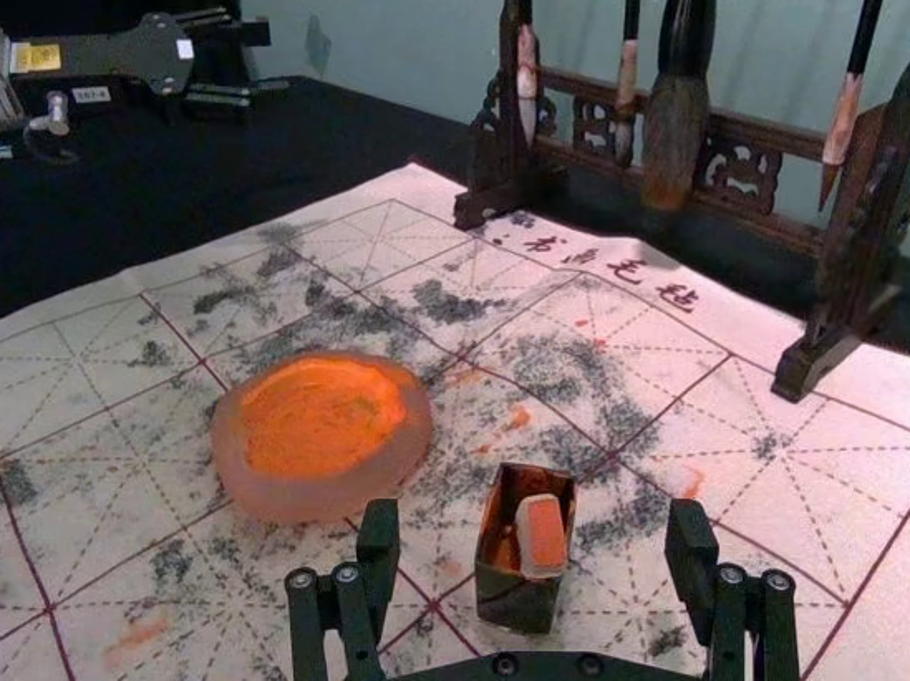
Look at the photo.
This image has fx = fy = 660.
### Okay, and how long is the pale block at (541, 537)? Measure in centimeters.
approx. 2.3 centimeters

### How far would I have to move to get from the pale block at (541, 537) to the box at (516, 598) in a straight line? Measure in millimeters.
approx. 31 millimeters

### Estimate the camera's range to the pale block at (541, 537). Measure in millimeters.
approx. 182 millimeters

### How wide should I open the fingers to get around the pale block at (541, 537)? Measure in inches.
approx. 0.5 inches

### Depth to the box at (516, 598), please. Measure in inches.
approx. 7.8 inches

